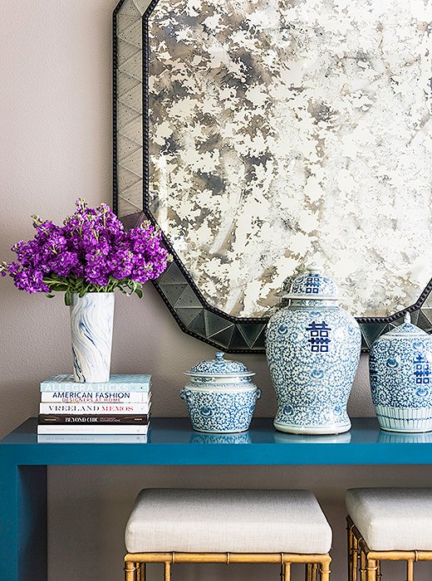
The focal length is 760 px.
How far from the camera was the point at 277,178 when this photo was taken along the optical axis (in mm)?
2230

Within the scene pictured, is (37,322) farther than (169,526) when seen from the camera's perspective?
Yes

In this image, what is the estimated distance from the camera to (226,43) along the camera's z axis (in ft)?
7.29

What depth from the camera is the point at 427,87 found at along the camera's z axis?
224 cm

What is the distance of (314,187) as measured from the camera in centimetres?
223

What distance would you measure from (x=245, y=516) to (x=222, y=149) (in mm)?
1043

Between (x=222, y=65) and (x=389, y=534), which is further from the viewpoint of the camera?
(x=222, y=65)

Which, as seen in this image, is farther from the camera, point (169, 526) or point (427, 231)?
point (427, 231)

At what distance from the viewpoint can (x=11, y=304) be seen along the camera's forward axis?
226cm

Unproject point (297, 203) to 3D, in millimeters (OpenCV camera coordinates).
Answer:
(241, -256, 2232)

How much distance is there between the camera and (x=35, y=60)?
7.40 ft

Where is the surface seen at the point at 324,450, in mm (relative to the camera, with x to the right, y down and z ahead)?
(263, 388, 1840)

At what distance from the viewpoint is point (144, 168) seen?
2217 millimetres

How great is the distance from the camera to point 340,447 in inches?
72.5

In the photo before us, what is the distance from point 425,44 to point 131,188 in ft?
3.18

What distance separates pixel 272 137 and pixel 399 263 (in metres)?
0.53

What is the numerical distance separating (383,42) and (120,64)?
2.55 ft

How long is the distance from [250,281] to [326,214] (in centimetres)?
30

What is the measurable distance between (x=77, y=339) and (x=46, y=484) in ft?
1.73

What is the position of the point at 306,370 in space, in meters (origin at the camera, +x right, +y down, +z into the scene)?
(0.23, 0.20, 1.93)

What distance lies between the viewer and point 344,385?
77.4 inches
